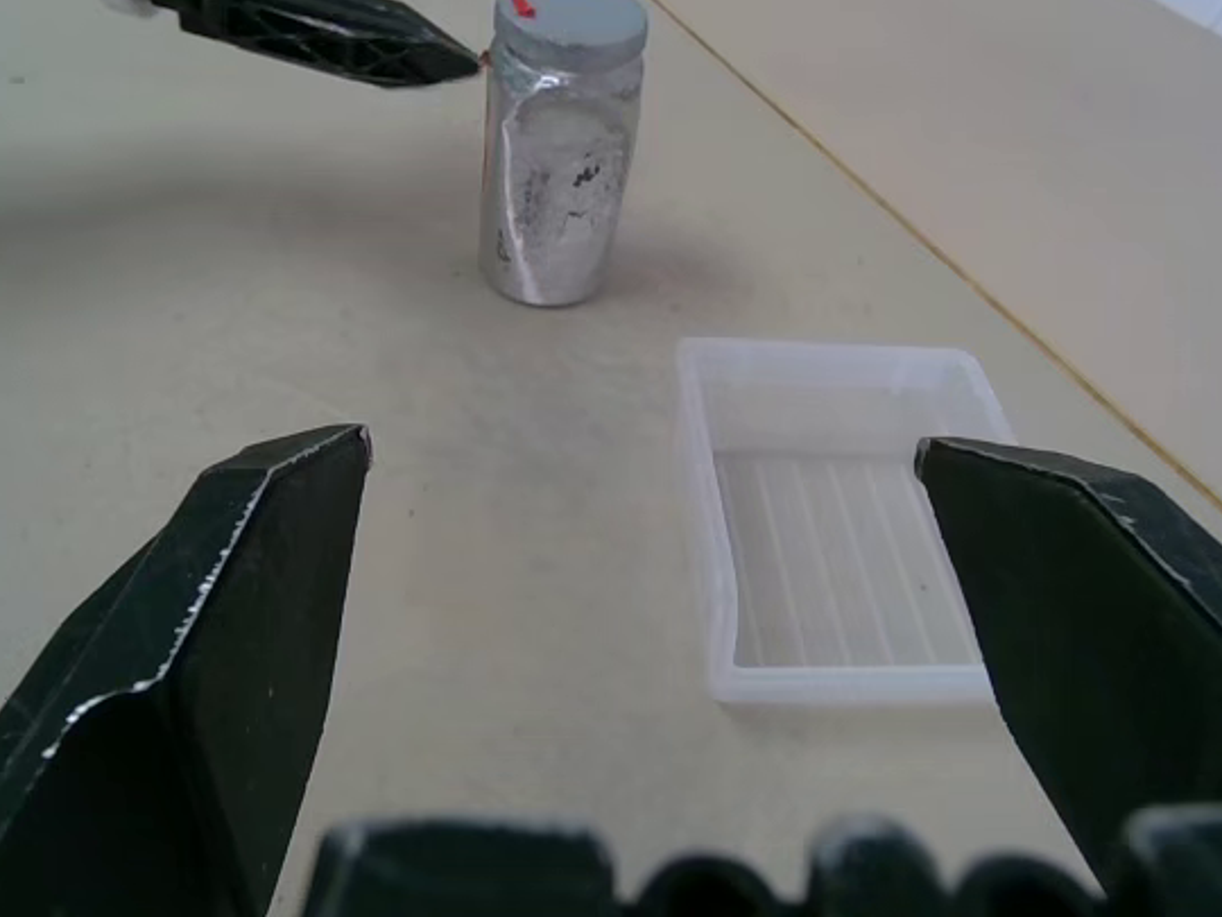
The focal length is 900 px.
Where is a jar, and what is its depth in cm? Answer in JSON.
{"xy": [560, 170], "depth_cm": 30.3}
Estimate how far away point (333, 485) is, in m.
0.09
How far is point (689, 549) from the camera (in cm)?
27.7
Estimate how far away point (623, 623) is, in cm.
25.6
